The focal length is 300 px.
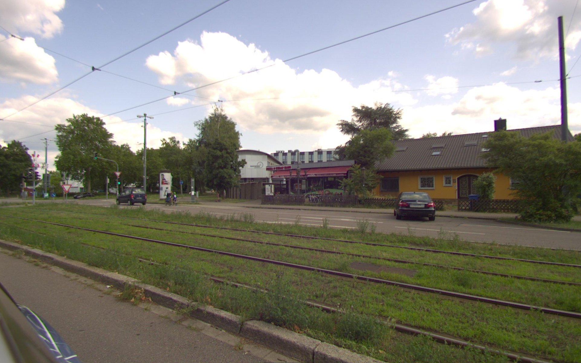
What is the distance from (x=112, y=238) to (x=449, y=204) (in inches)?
1038

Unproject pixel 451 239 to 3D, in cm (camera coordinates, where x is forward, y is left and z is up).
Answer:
(810, -427, -151)

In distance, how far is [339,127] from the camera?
62.7 m

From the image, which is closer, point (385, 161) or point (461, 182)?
point (461, 182)

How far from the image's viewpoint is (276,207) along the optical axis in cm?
2802

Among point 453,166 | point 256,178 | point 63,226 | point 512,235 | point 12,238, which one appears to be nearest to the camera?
point 12,238

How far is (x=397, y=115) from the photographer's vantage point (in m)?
56.6

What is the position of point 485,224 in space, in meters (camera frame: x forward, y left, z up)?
(14.08, -8.98, -1.92)

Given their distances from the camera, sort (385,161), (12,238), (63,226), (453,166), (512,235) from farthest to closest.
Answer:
(385,161), (453,166), (63,226), (512,235), (12,238)

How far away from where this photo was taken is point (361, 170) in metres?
24.7

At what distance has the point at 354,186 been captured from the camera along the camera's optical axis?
998 inches

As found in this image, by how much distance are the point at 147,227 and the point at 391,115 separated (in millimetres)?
52201

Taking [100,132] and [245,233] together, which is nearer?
[245,233]

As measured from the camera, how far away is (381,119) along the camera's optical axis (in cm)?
5743

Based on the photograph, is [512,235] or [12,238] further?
[512,235]

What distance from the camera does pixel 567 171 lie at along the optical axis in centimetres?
1301

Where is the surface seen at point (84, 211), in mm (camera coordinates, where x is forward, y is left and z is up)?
(20991, 14423, -2076)

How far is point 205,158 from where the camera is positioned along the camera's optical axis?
4448 centimetres

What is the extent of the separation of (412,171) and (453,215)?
36.2 ft

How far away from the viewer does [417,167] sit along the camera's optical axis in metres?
28.9

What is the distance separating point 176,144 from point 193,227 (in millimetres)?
57771

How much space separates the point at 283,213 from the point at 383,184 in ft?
46.4

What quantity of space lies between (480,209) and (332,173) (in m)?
12.9
